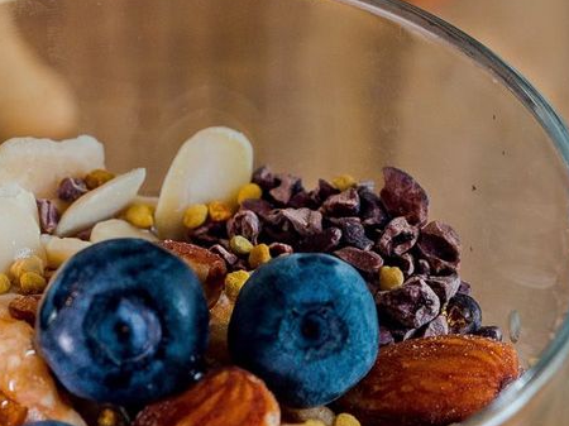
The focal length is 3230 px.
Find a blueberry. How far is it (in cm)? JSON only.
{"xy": [124, 322], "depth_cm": 28.5}
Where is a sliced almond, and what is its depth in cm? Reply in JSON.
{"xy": [22, 167], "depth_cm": 32.7}
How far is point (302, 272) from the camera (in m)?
0.291
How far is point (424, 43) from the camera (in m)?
0.319
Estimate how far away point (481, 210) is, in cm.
32.3
